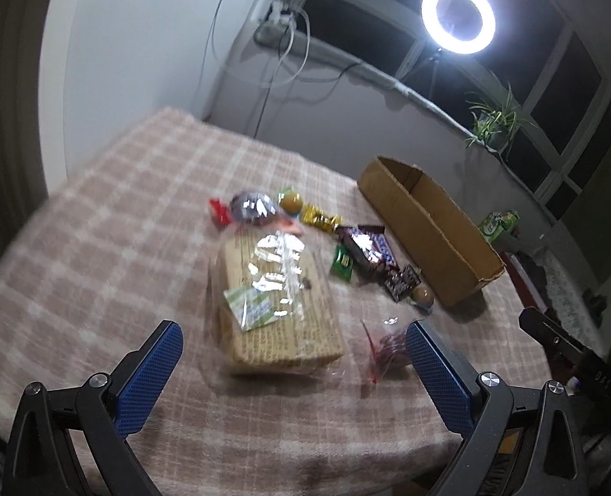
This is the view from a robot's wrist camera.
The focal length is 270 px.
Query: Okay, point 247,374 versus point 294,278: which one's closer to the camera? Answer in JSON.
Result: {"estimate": "point 247,374"}
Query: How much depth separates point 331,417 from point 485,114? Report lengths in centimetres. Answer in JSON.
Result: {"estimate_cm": 57}
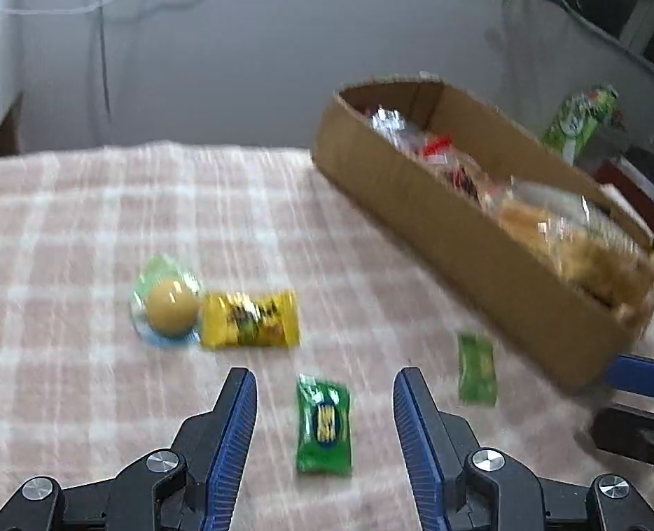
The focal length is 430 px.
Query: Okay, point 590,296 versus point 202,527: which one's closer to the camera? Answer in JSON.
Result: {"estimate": "point 202,527"}
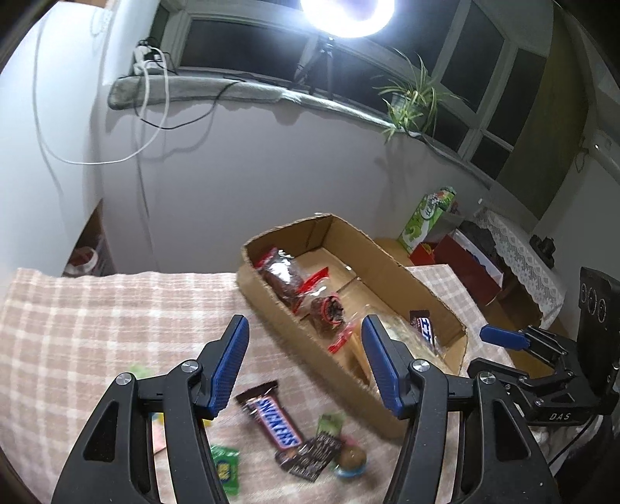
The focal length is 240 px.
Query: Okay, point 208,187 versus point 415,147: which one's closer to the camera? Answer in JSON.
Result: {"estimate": "point 208,187"}
